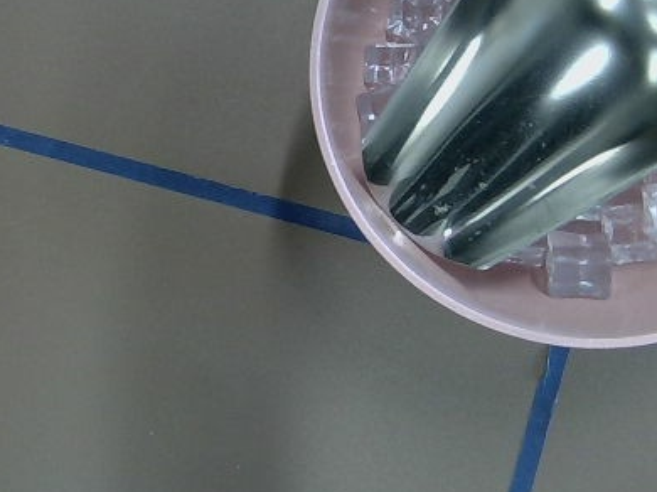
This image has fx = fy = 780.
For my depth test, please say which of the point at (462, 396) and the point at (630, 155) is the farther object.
point at (462, 396)
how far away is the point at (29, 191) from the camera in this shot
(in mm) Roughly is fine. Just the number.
386
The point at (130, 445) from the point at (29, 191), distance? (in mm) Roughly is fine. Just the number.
139
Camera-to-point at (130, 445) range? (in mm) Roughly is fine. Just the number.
393
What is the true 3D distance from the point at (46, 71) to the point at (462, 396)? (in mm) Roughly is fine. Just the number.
264
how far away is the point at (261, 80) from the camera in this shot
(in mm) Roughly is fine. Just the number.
383
